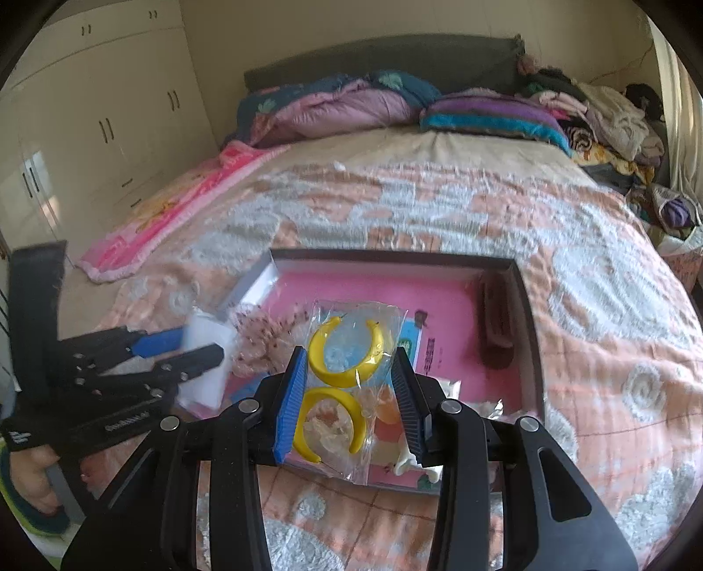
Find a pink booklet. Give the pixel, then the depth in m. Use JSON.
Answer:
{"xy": [352, 290], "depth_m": 0.302}

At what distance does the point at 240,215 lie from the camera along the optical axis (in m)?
0.539

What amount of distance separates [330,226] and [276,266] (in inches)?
4.63

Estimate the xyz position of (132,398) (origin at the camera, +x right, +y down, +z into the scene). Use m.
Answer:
(-0.112, 0.057, 0.097)

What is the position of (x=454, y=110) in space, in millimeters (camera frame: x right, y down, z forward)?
(404, -683, 813)

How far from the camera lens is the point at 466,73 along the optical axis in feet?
3.961

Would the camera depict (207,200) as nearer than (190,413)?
No

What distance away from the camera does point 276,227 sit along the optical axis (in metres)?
0.441

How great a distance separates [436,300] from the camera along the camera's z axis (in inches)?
10.61

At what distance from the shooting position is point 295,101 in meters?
0.989

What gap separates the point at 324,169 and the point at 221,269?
38.0 centimetres

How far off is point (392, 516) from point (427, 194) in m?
0.483

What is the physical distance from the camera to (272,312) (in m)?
0.302

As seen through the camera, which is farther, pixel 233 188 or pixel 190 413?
pixel 233 188

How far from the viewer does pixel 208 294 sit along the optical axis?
13.50 inches

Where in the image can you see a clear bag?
(352,382)

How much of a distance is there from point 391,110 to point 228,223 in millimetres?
905

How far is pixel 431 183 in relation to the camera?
50.1 cm

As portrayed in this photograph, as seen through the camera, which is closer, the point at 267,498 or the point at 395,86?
the point at 267,498
